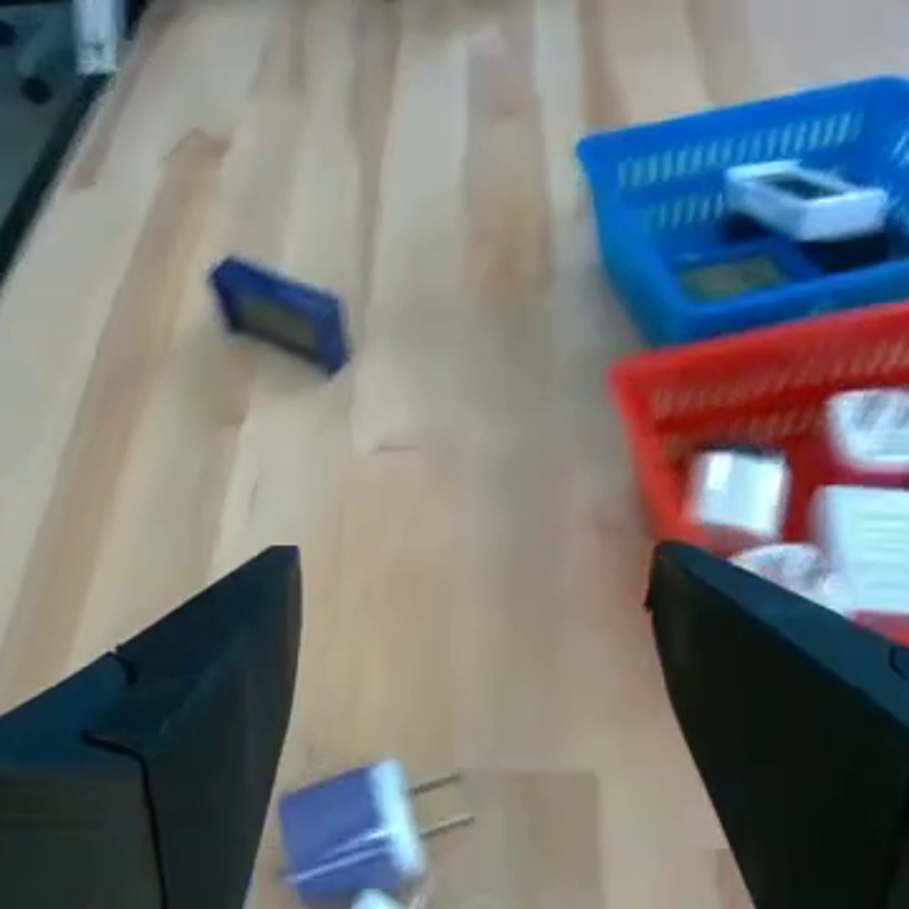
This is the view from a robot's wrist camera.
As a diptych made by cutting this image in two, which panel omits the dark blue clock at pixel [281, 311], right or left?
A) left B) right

B)

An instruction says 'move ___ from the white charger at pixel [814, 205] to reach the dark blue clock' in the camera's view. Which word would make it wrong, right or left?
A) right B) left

A)

